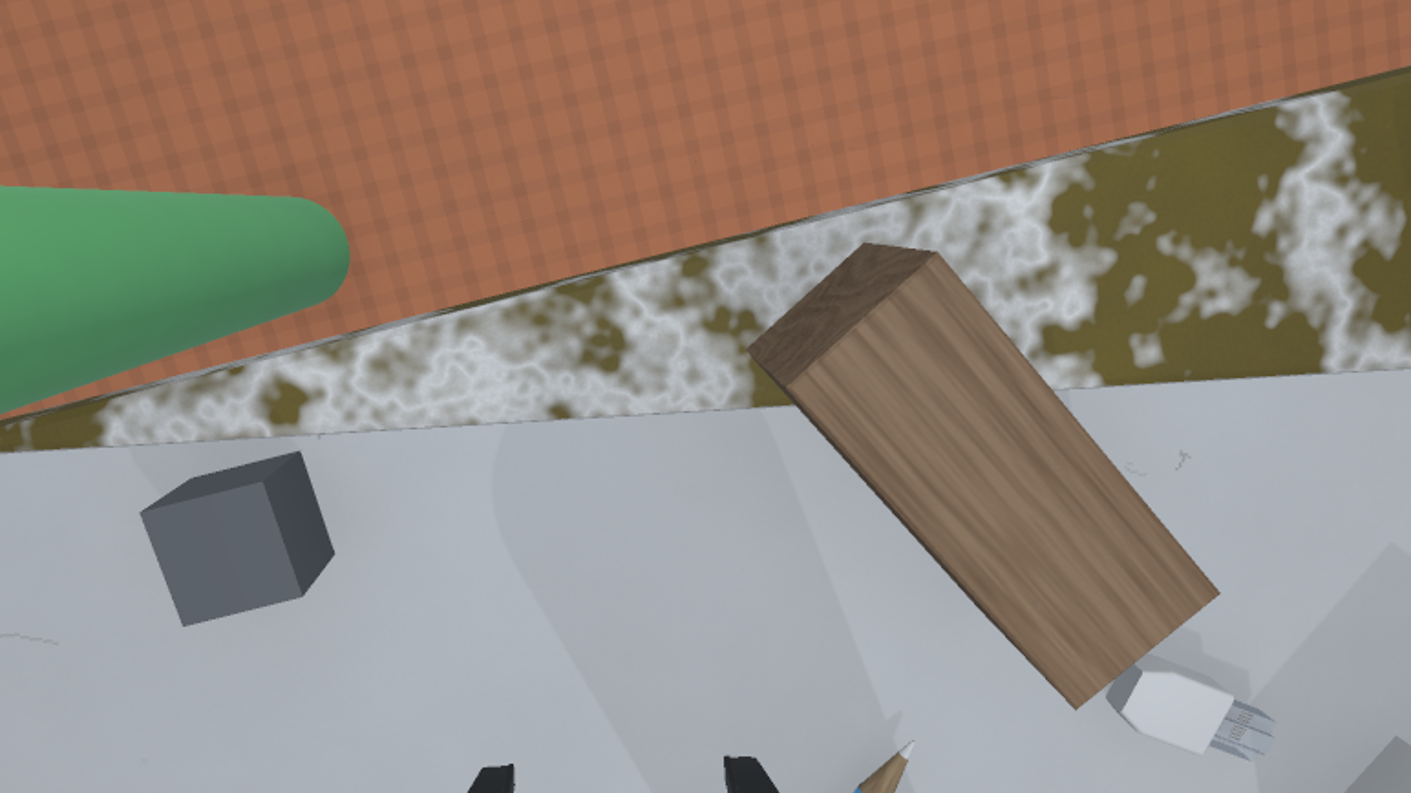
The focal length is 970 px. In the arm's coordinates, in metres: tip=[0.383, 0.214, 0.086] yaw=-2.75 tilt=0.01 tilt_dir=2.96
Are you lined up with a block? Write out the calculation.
Block: at (984, 465)
Where the gripper would land: (612, 616)
Offset right in the picture ≈ 0.069 m
Offset up in the picture ≈ 0.048 m
Picture right, in the arm's axes = (cos(yaw), sin(yaw)) = (cos(-2.75), sin(-2.75)) = (-0.924, -0.382)
Picture up, in the arm's axes = (-sin(yaw), cos(yaw)) = (0.382, -0.924)
Move = offset right × picture right + offset up × picture up = 0.069 × (-0.924, -0.382) + 0.048 × (0.382, -0.924) = (-0.045, -0.071) m
New position = tip + move = (0.383, 0.214) + (-0.045, -0.071) = (0.338, 0.143) m
Length of the move = √((-0.045)² + (-0.071)²) = 0.084 m
Lined up (within 0.02 m)? 0.084 ≥ 0.02, so no
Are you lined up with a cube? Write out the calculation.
Cube: at (240, 538)
Where the gripper would land: (612, 616)
Offset right in the picture ≈ -0.076 m
Offset up in the picture ≈ 0.031 m
Picture right, in the arm's axes = (cos(yaw), sin(yaw)) = (cos(-2.75), sin(-2.75)) = (-0.924, -0.382)
Picture up, in the arm's axes = (-sin(yaw), cos(yaw)) = (0.382, -0.924)
Move = offset right × picture right + offset up × picture up = -0.076 × (-0.924, -0.382) + 0.031 × (0.382, -0.924) = (0.082, 0.000) m
New position = tip + move = (0.383, 0.214) + (0.082, 0.000) = (0.465, 0.214) m
Length of the move = √(0.082² + 0.000²) = 0.082 m
Lined up (within 0.02 m)? 0.082 ≥ 0.02, so no
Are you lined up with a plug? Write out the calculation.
Plug: at (1188, 709)
Where the gripper would land: (612, 616)
Offset right in the picture ≈ 0.138 m
Offset up in the picture ≈ -0.025 m
Picture right, in the arm's axes = (cos(yaw), sin(yaw)) = (cos(-2.75), sin(-2.75)) = (-0.924, -0.382)
Picture up, in the arm's axes = (-sin(yaw), cos(yaw)) = (0.382, -0.924)
Move = offset right × picture right + offset up × picture up = 0.138 × (-0.924, -0.382) + (-0.025) × (0.382, -0.924) = (-0.137, -0.030) m
New position = tip + move = (0.383, 0.214) + (-0.137, -0.030) = (0.246, 0.184) m
Length of the move = √((-0.137)² + (-0.030)²) = 0.140 m
Lined up (within 0.02 m)? 0.140 ≥ 0.02, so no
